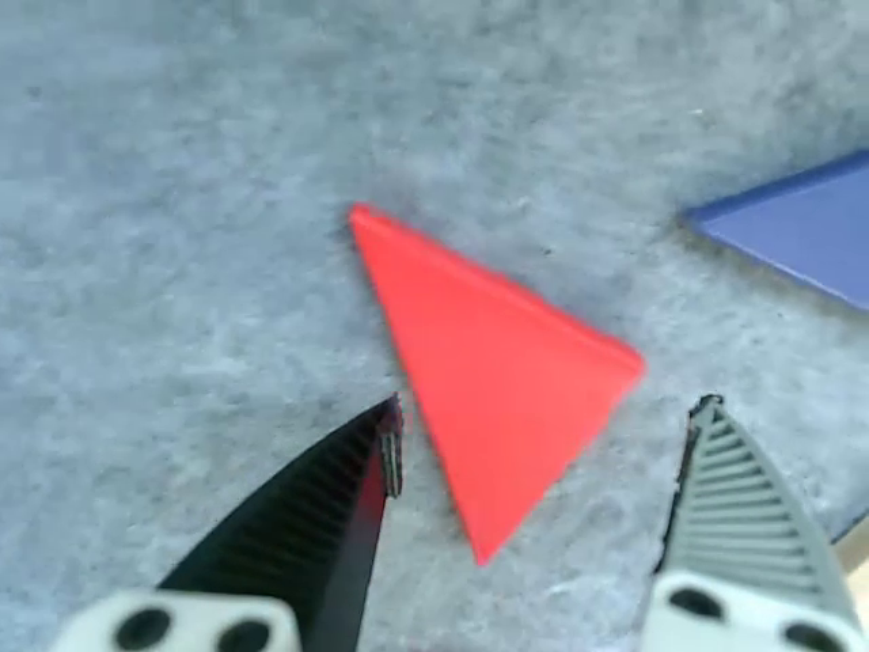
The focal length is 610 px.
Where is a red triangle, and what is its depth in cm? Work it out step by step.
Pixel: (518, 383)
Edges: (414, 386), (582, 323)
Apparent size = √((582 - 414)² + (386 - 323)²) = 179 px
True size ≈ 3.9 cm
Depth = focal length · true size / apparent size = 610 · 3.9 / 179 = 13.3 cm
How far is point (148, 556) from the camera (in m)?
0.165
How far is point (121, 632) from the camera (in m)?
0.071
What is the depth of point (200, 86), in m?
0.114
